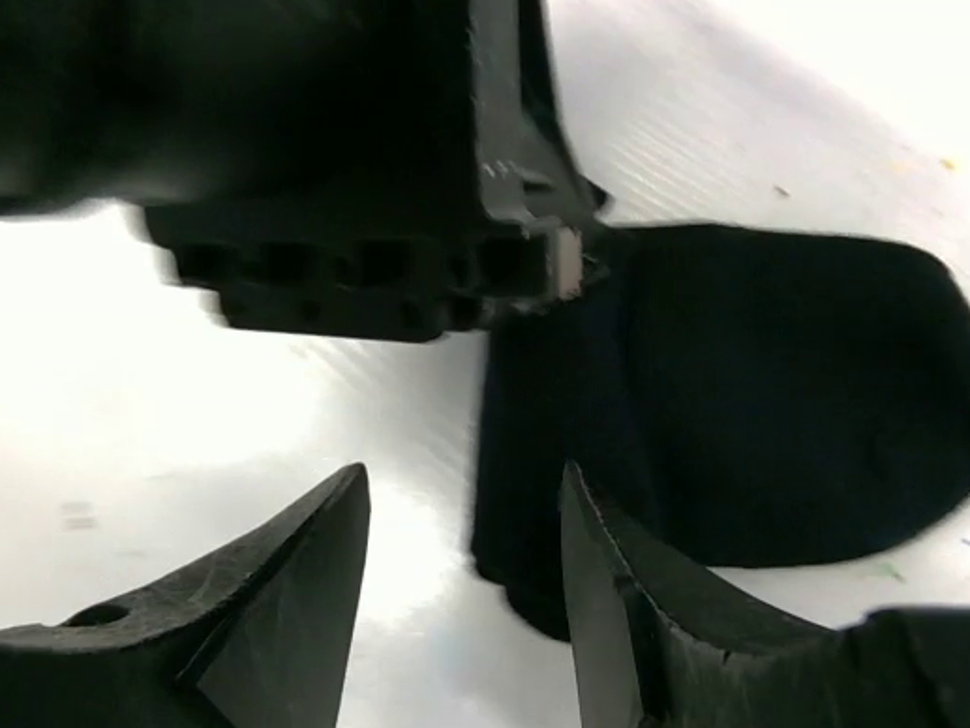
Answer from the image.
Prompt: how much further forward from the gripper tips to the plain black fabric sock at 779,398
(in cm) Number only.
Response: 4

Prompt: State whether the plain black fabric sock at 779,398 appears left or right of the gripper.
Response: right

